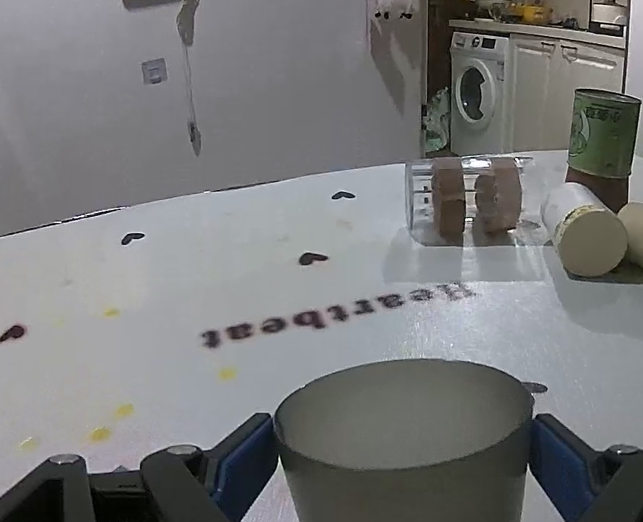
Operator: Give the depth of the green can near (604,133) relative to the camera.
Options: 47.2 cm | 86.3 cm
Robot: 47.2 cm
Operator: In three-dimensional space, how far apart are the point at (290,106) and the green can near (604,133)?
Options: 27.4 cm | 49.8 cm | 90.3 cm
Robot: 90.3 cm
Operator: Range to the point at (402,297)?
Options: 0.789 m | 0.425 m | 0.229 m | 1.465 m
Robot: 0.425 m
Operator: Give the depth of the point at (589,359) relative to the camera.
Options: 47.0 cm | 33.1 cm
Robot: 33.1 cm
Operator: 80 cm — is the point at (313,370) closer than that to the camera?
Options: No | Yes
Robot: Yes
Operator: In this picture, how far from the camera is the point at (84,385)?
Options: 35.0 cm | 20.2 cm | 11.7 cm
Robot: 35.0 cm
